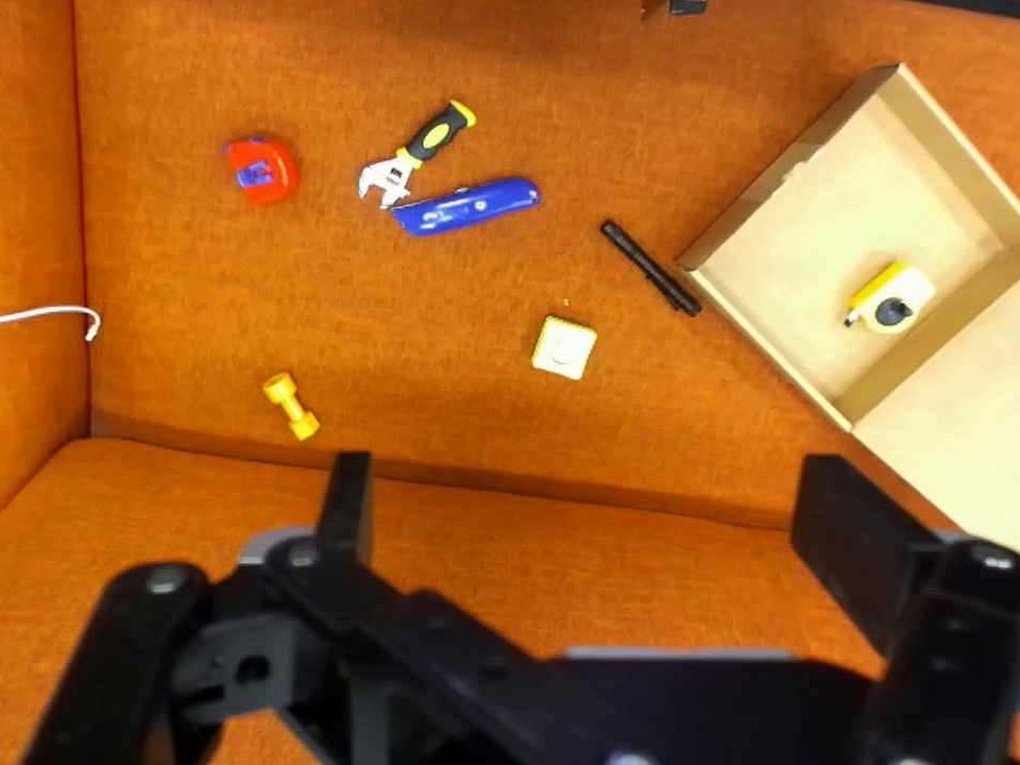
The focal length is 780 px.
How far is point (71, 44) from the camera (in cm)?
72.9
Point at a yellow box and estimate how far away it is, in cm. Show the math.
Pixel: (564, 347)
Opposite edges: (536, 339), (589, 357)
Span in the image = √((589 - 536)² + (357 - 339)²) = 56 px
Real span ≈ 5.7 cm
Depth = focal length × real span / span in the image = 780 × 5.7 / 56 = 79.4 cm
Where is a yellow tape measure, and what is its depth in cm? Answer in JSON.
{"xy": [894, 298], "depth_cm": 75.5}
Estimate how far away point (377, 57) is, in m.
0.73
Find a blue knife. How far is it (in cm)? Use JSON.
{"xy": [465, 207], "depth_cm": 74.9}
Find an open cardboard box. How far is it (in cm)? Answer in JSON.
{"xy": [837, 214], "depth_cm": 76.3}
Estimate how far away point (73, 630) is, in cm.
65.0
